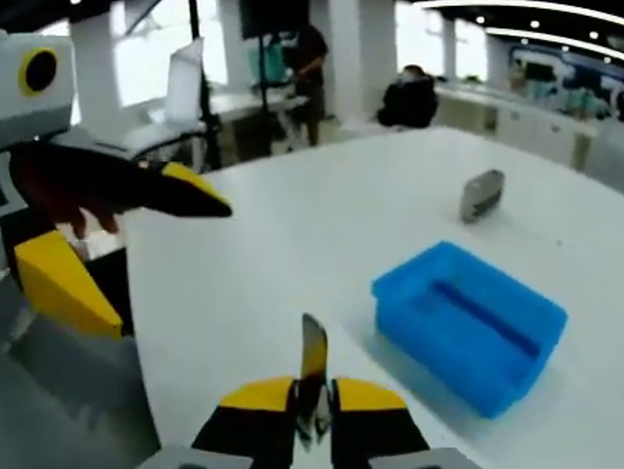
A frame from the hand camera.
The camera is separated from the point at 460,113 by 118.1 in.
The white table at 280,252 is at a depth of 16.5 in.
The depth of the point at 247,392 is 3.4 in.
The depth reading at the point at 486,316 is 11.1 in.
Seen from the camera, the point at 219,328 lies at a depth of 12.0 in.
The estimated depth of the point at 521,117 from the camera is 77.0 in.
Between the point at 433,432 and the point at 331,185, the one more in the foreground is the point at 433,432.
